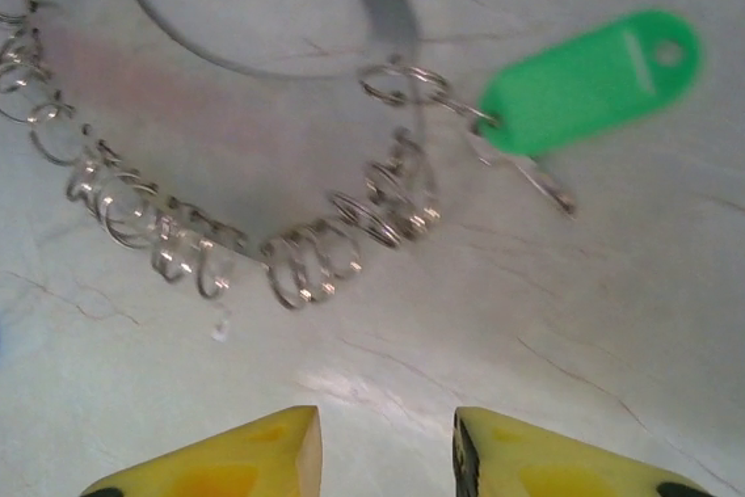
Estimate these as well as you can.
**Question:** Advance the TCP 4 inches along its approach direction: would it remain short of the green key?
**Answer:** No.

**Question:** Which direction, left or right, aligns the end effector with the green key?
**Answer:** Right.

